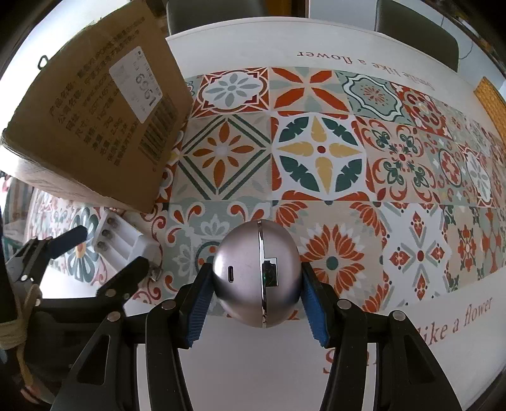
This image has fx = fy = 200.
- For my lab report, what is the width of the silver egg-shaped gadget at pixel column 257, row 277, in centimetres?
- 4.8 centimetres.
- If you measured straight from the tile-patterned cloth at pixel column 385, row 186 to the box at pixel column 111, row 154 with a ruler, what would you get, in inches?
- 8.6 inches.
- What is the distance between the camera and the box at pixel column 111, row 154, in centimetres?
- 9.9 centimetres.
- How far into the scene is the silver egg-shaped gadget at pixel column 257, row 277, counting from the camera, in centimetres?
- 9.6 centimetres.
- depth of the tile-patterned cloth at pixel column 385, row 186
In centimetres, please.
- 14.6 centimetres.
